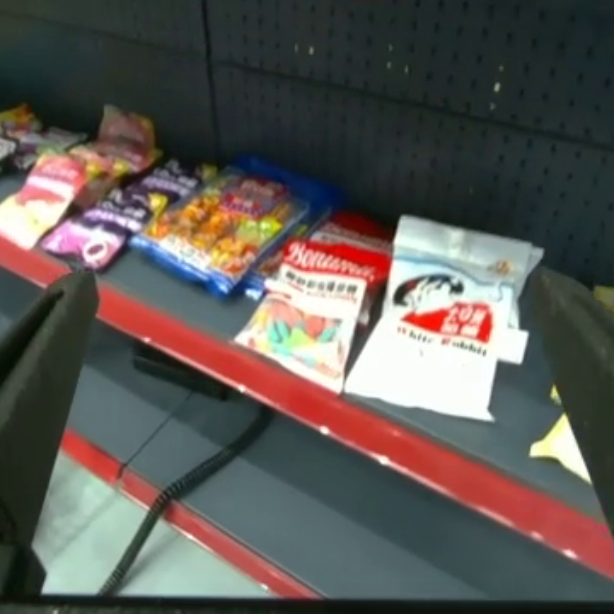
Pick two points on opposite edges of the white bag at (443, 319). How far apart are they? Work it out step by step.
Actual size: about 14.1 cm
Endpoints: (385, 306), (528, 338)
Size in the image = sqrt((528 - 385)^2 + (338 - 306)^2) = 147 px
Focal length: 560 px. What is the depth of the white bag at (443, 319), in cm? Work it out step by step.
Depth = focal length * actual size / size in the image = 560 * 14.1 / 147 = 53.7 cm
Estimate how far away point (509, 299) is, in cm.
57.1
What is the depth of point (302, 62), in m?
0.69
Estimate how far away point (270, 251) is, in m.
0.68
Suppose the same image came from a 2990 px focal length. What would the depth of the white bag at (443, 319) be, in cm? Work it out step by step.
Depth = focal length * actual size / size in the image = 2990 * 14.1 / 147 = 286.8 cm
